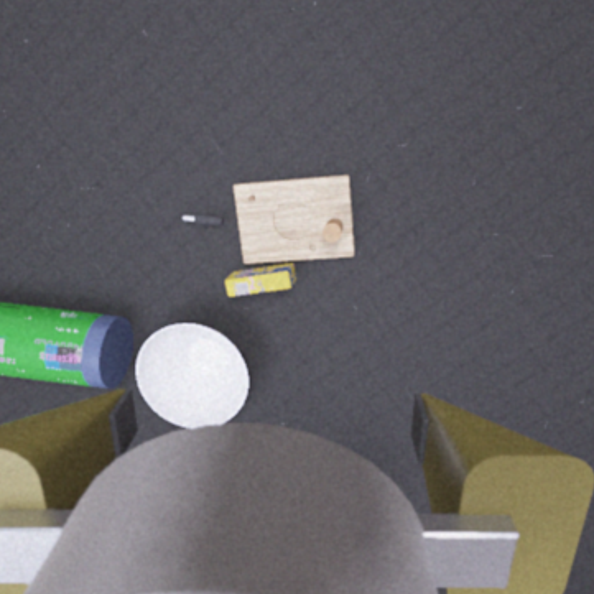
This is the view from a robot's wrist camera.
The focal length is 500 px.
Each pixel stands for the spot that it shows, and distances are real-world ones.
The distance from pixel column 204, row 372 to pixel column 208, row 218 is 14.7 centimeters.
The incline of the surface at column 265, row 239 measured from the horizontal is 0 degrees.
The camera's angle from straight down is 18 degrees.
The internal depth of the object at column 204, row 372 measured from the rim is 4.3 centimeters.
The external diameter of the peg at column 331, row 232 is 1.4 centimeters.
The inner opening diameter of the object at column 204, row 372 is 9.4 centimeters.
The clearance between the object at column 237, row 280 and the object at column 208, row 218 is 4.2 centimeters.
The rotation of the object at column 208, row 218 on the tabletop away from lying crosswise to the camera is 4 degrees.
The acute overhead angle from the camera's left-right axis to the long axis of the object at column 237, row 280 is 10 degrees.
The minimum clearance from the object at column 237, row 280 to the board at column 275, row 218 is 0.4 centimeters.
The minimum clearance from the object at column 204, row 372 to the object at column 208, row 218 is 8.4 centimeters.
